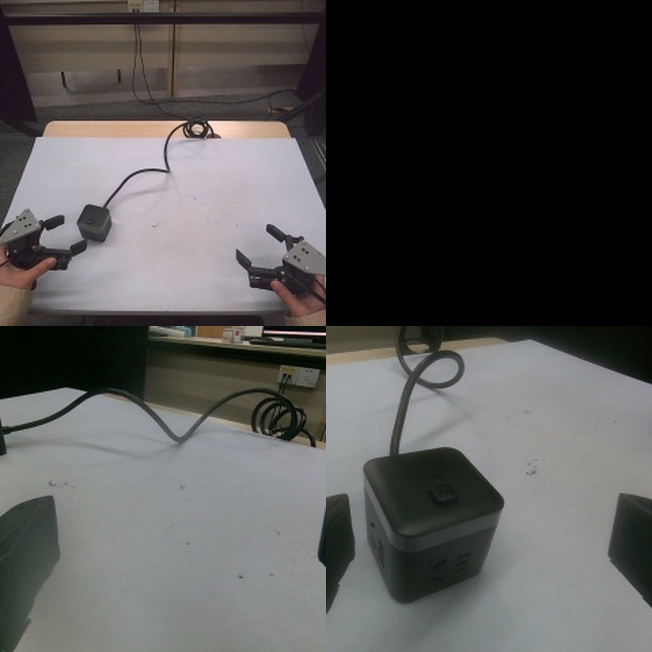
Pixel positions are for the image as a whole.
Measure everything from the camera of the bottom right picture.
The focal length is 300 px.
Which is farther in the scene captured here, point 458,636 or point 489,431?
point 489,431

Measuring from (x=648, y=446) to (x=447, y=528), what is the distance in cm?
33.2

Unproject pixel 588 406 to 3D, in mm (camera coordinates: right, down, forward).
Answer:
(140, -117, 438)

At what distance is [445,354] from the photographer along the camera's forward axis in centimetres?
27.2

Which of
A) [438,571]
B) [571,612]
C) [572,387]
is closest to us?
[438,571]

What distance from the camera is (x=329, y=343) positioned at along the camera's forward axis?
1338 mm

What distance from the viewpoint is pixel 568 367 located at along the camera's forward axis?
565 millimetres

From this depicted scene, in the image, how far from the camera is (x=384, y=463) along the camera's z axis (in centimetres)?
15.1

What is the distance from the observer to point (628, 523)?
3.66 inches

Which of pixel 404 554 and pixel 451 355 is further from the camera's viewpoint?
pixel 451 355

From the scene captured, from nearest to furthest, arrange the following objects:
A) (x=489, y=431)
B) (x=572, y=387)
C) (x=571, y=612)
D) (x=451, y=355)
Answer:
(x=571, y=612) < (x=451, y=355) < (x=489, y=431) < (x=572, y=387)

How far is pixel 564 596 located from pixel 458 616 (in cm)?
6.8

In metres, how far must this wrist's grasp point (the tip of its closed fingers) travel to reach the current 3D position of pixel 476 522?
0.028

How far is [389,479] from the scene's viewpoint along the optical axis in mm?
143

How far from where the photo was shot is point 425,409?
333 millimetres

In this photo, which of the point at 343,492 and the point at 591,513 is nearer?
the point at 343,492

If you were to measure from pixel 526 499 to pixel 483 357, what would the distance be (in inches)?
13.93

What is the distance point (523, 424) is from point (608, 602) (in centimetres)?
22.0

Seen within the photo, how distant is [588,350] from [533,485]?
0.647m

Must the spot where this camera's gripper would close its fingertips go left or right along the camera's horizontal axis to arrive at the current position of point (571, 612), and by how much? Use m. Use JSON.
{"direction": "right", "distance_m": 0.052}

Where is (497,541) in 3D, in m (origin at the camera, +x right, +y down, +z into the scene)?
(0.005, 0.036, 0.208)

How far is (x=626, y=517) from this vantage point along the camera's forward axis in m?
0.093

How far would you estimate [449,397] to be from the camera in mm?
369

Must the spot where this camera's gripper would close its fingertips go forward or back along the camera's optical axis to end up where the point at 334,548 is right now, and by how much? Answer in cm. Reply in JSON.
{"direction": "back", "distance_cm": 4.6}

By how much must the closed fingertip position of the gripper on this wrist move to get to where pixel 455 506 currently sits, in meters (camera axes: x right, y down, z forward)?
(-0.011, 0.000, 0.025)

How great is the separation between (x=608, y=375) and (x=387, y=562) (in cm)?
56.2

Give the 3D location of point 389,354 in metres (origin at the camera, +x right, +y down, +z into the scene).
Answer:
(-0.168, -0.228, 0.478)
